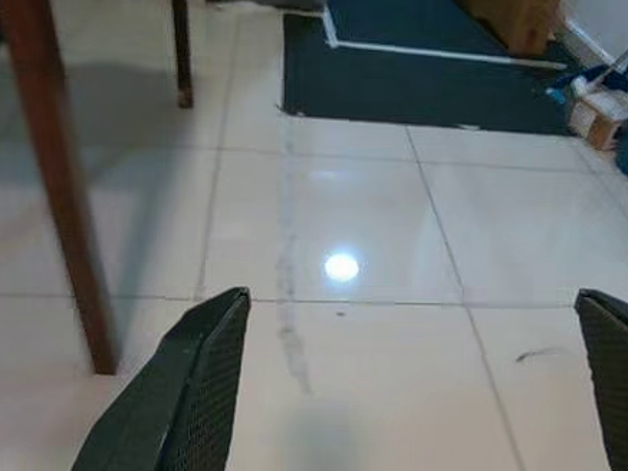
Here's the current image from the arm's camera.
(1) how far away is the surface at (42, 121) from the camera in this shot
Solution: 26 inches.
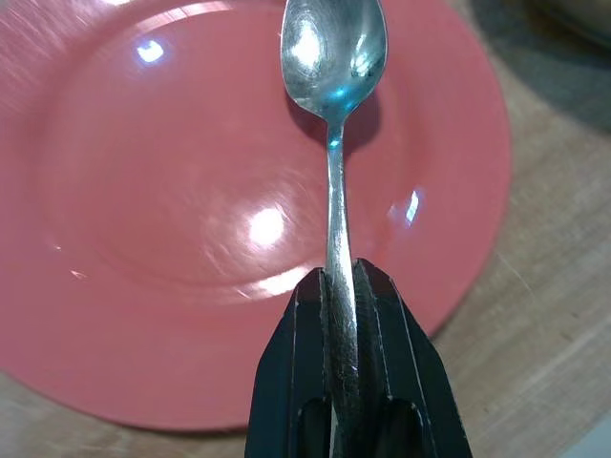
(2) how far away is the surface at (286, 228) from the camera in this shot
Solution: 5 inches.
